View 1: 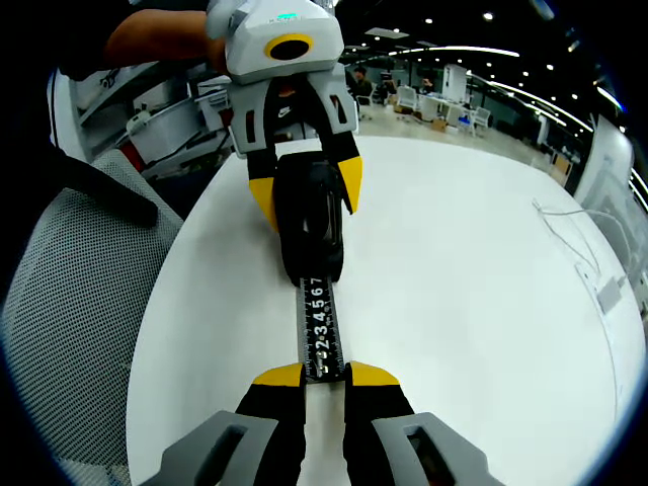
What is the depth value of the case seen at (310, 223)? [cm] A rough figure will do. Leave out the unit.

14

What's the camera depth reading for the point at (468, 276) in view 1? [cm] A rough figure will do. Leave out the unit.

17

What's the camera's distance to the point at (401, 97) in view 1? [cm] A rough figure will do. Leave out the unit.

311

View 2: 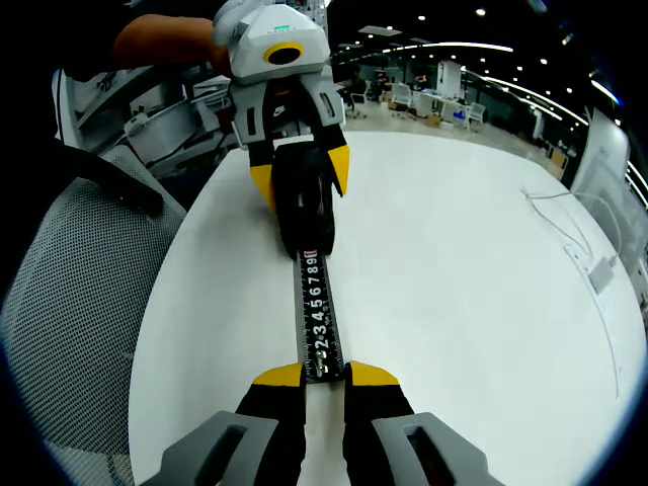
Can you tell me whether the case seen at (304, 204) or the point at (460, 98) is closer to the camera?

case seen at (304, 204)

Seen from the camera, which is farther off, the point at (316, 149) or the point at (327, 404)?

point at (316, 149)

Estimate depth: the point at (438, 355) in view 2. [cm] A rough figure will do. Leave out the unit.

12

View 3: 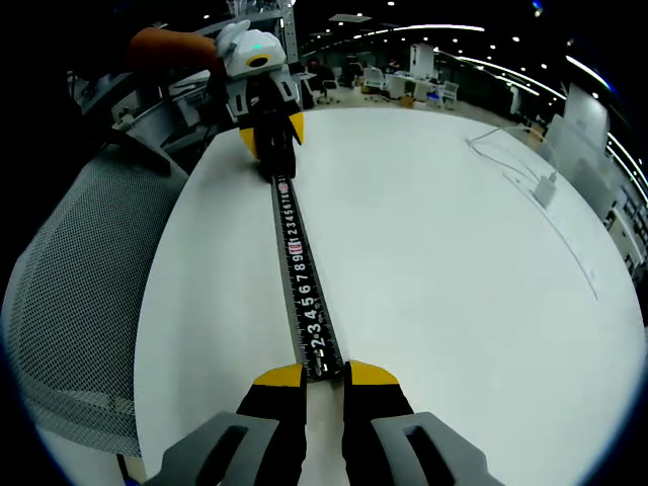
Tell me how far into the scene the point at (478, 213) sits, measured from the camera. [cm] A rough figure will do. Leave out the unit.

21

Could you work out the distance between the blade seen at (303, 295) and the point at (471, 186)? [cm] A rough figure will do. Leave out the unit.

28

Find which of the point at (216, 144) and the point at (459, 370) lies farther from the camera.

point at (216, 144)

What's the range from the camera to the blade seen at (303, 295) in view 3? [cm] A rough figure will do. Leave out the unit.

15

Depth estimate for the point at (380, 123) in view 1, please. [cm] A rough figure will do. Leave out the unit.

292

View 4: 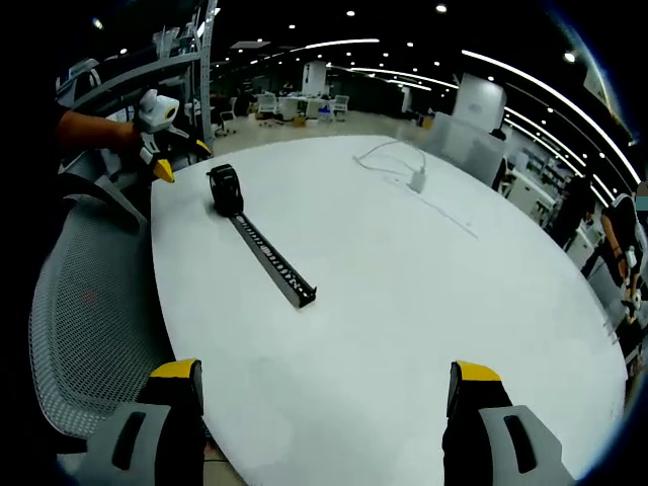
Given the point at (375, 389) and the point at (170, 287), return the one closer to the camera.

point at (375, 389)

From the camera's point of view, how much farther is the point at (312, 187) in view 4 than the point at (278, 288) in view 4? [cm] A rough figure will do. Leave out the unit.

20

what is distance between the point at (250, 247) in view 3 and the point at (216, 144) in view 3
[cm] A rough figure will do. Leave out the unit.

38

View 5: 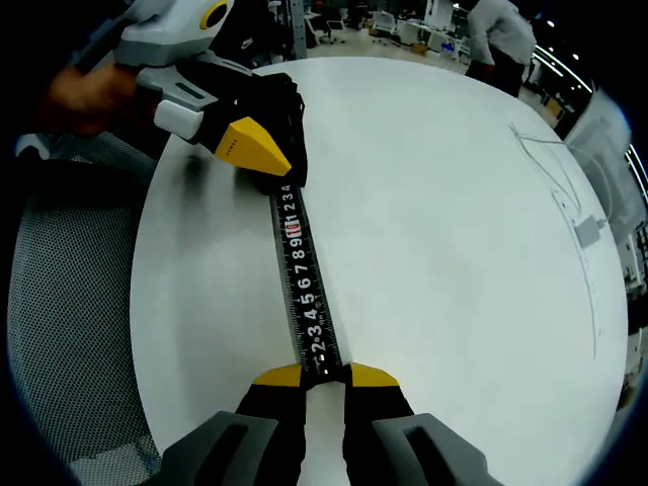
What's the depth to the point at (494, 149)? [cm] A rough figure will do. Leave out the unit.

21

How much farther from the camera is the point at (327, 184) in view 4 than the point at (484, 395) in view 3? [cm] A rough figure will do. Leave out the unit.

38

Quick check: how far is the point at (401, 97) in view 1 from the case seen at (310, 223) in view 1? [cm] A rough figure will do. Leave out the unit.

452

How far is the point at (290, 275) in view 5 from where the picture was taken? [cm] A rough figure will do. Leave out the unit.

12

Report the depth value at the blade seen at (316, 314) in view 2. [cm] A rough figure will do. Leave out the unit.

14

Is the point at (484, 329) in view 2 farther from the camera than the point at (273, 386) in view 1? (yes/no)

yes

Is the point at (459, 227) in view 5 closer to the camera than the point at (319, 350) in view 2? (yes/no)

no

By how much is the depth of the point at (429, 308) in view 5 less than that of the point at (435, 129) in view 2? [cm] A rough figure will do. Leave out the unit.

271

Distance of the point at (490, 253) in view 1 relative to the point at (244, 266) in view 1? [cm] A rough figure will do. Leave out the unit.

25

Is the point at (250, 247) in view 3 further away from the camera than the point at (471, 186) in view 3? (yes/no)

no

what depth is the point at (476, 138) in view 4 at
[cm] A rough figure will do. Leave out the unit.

78

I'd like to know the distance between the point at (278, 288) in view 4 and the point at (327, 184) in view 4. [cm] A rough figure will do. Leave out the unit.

31

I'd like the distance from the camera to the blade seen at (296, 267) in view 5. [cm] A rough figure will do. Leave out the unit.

12

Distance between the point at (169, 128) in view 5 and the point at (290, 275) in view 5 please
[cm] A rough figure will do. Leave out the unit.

12

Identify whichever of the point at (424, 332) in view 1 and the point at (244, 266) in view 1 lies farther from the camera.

point at (244, 266) in view 1

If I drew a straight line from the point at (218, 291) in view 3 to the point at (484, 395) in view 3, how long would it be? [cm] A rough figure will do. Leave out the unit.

23

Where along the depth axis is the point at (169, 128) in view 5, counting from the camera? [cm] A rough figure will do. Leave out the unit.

9

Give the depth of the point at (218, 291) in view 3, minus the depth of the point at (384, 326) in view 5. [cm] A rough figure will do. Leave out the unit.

3

